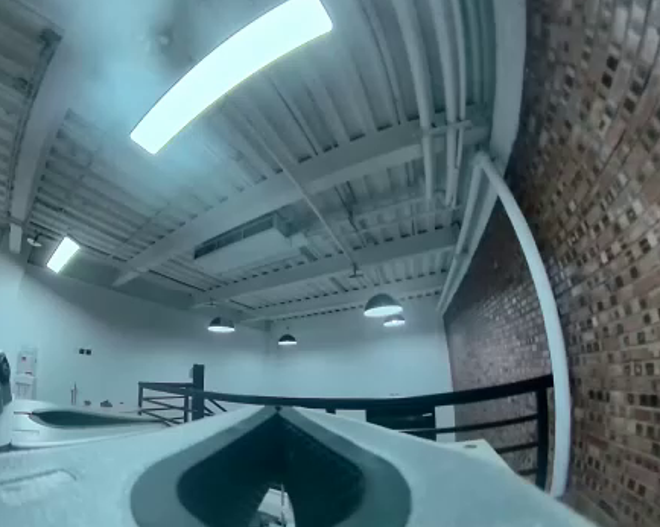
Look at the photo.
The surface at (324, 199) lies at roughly 2.645 m from the camera.
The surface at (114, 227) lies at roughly 2.263 m from the camera.
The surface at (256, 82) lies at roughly 1.411 m from the camera.
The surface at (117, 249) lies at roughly 2.702 m from the camera.
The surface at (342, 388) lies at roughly 5.580 m from the camera.
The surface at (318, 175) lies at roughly 1.950 m from the camera.
